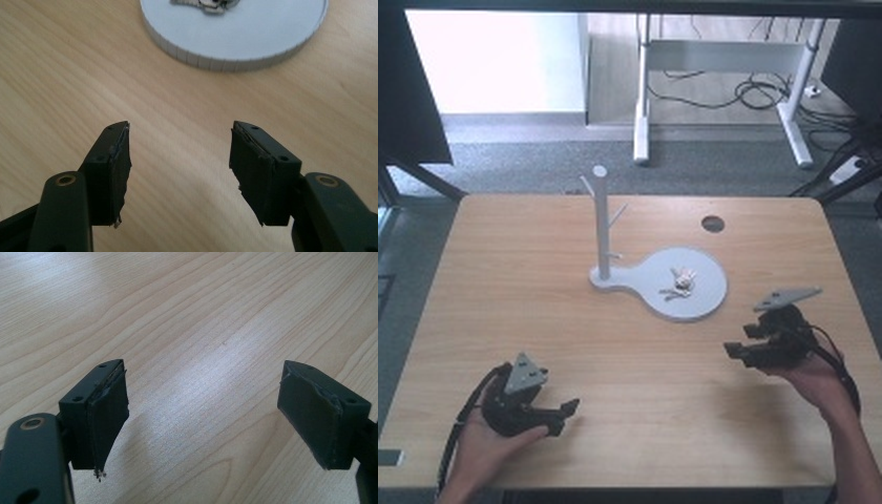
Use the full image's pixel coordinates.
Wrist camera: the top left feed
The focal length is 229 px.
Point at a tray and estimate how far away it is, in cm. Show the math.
Location: (254, 36)
Endpoints: (150, 35), (312, 35)
Size in the image = 312 − 150 = 162 px
True size ≈ 13.4 cm
Distance from the camera = focal length × true size ÷ size in the image = 229 × 13.4 ÷ 162 = 18.9 cm
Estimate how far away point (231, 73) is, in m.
0.190
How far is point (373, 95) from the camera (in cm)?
17.4
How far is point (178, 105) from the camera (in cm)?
18.3
